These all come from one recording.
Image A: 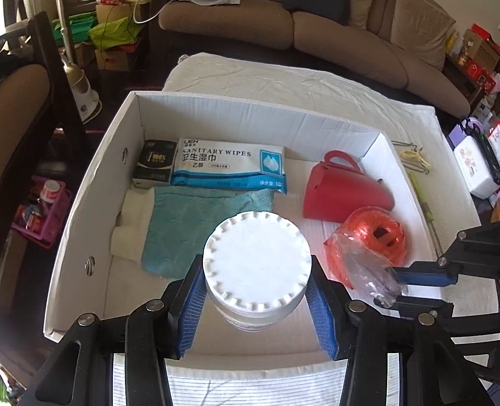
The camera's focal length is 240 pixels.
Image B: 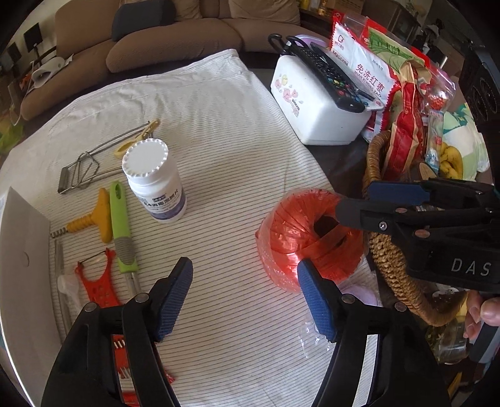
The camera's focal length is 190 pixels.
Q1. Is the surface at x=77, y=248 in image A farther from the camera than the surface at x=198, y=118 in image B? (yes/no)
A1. No.

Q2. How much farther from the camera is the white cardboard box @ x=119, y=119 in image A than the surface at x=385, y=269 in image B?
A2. 6.5 cm.

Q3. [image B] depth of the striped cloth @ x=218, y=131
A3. 28.2 cm.

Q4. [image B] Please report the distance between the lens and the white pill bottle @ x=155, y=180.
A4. 14.1 cm.

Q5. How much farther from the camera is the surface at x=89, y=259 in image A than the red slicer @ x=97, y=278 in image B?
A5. 3.9 cm.

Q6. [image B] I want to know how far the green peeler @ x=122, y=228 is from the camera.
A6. 18.6 cm.

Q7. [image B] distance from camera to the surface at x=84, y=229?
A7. 18.8 cm.

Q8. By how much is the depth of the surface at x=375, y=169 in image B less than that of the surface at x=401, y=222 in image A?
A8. 9.2 cm.

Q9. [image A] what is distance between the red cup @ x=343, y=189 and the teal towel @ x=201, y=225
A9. 18.9 cm.

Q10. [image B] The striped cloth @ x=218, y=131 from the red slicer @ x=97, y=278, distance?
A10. 26.9 cm.

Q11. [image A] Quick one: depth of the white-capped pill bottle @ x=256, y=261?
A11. 9.0 cm.

